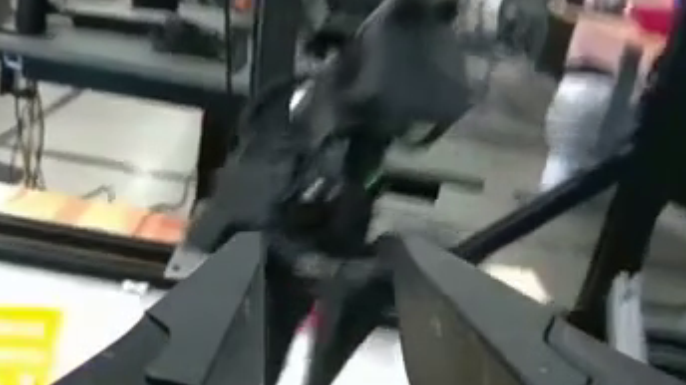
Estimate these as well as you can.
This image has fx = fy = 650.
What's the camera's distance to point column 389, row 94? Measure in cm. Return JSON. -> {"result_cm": 33.0}
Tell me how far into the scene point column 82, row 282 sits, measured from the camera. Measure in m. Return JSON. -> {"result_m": 0.650}
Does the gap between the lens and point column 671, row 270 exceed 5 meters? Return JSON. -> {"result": false}
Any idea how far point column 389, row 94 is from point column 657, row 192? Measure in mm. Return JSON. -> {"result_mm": 402}
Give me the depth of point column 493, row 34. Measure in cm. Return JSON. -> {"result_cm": 453.2}
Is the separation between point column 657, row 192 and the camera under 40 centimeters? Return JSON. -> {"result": false}
